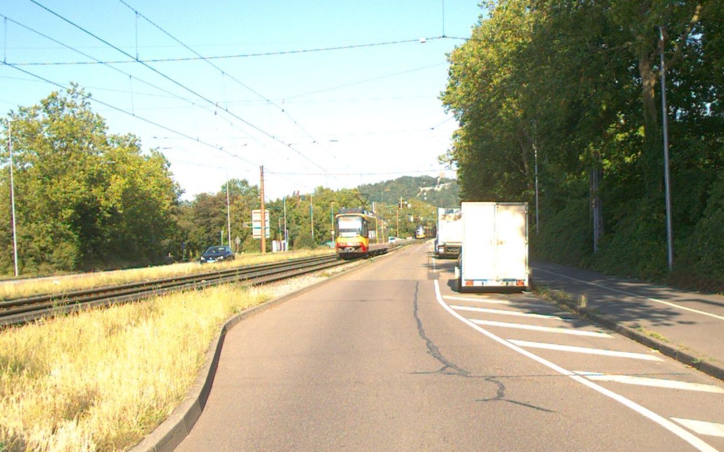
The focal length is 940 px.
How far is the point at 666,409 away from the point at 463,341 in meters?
6.02

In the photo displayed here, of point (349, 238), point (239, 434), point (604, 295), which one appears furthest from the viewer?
point (349, 238)

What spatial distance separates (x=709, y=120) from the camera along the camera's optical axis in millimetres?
35290

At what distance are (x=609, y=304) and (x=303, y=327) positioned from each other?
6.74 meters

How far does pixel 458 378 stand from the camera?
1041cm

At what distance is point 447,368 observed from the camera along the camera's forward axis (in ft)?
37.0

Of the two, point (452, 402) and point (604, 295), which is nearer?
point (452, 402)

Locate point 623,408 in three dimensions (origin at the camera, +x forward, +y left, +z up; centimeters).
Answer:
(836, -237, -158)

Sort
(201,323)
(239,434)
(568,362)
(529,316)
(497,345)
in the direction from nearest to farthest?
(239,434), (568,362), (497,345), (201,323), (529,316)

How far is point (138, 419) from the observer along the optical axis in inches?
285

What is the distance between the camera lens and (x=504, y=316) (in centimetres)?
1879

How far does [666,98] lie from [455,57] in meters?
25.5

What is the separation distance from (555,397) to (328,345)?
5.48m

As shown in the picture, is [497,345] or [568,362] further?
[497,345]

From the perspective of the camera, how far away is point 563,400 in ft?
28.9

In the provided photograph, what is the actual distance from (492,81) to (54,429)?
166 feet

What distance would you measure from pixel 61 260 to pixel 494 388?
223 ft

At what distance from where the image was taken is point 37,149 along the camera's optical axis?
235 feet

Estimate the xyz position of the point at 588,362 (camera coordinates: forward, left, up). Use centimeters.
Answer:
(1158, -284, -164)

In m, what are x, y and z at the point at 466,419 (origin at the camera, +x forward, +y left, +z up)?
(7.99, -0.90, -1.58)

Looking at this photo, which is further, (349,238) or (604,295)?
(349,238)

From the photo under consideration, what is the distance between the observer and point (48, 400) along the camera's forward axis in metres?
7.38

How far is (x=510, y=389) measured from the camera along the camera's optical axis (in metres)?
9.50
